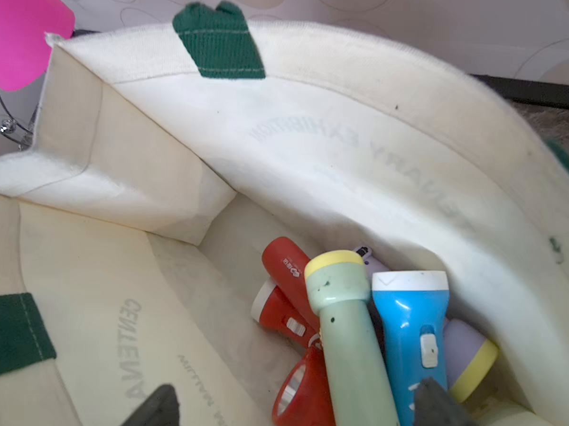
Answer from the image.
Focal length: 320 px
Moving straight along its axis, the tool tip reaches the level of the cream tote bag at (334,47) after 8.5 cm.
In this image, the cream tote bag at (334,47) sits on the gripper's right.
